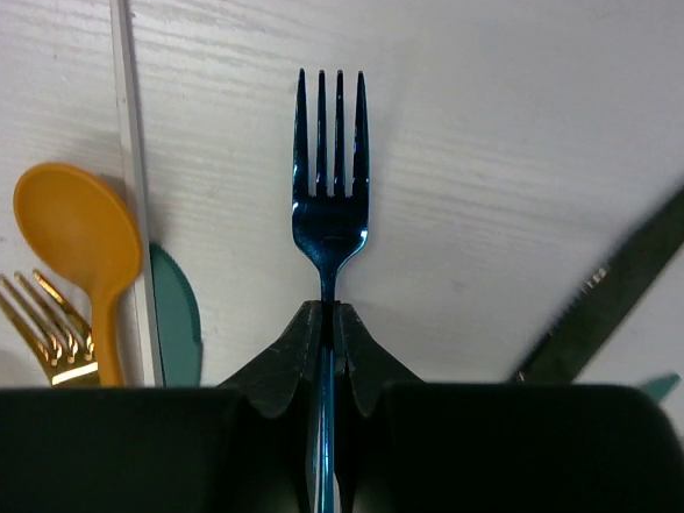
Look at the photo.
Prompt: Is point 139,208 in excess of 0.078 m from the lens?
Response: yes

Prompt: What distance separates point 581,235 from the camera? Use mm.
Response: around 158 mm

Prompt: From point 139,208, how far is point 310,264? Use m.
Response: around 0.058 m

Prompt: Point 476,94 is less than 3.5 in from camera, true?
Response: no

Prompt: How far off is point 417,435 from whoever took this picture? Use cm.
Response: around 3.2 cm

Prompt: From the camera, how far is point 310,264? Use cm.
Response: around 15.5 cm

